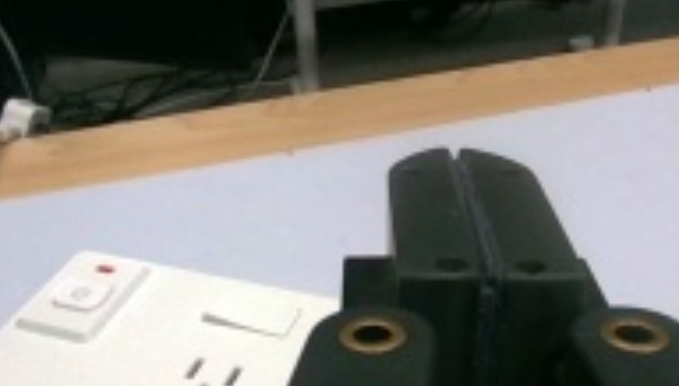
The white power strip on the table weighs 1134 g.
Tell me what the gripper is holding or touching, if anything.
The gripper doesn't appear to be holding anything.
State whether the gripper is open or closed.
Closed, or very nearly so
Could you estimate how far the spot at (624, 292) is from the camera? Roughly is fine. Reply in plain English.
Measured from the camera, the spot at (624, 292) is 0.28 m away.
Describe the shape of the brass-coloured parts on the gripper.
They are round rings with dark holes in the middle.
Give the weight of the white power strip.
1134 g
